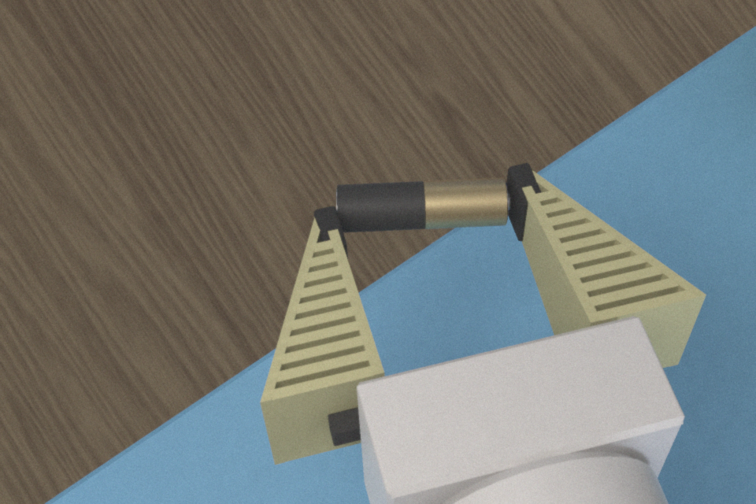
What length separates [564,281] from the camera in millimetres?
307

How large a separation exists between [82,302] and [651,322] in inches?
43.21

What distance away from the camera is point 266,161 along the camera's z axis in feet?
4.427

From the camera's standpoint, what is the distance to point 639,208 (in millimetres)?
460

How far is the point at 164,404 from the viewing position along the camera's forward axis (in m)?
1.286

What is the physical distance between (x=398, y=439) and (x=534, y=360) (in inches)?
1.52

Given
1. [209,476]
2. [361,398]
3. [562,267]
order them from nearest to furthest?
[361,398] → [562,267] → [209,476]

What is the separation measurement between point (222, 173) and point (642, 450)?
1113 mm

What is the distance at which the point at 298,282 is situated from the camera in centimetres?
30.8

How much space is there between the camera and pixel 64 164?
4.445 ft

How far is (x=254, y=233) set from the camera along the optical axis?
1.329m

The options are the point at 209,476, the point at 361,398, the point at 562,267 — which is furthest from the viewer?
the point at 209,476

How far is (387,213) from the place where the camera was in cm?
33.0

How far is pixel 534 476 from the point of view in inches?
10.00

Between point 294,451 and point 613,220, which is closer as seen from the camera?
point 294,451

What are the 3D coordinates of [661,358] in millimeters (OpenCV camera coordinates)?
(80, 30, 320)

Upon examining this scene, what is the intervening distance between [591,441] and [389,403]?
4.7cm

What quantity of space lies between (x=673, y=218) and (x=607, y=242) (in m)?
0.159

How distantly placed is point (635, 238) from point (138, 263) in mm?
948

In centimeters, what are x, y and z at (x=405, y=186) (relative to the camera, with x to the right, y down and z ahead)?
(0.8, -1.9, 33.3)

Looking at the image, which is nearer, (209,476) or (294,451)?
(294,451)

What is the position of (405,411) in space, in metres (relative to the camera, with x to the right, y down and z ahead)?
(0.007, 0.037, 0.266)

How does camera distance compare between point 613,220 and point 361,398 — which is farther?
point 613,220
